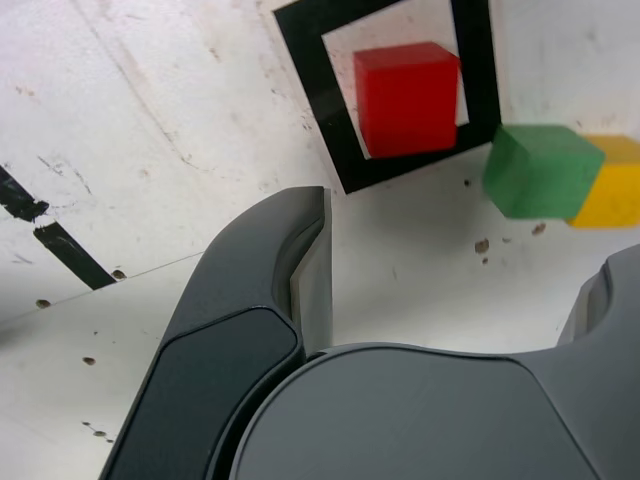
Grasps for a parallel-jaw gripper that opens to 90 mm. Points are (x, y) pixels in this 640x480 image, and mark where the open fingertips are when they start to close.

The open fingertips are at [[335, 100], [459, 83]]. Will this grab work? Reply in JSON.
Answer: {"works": true}

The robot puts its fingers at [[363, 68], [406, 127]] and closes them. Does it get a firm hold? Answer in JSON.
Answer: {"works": false, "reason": "too_narrow"}

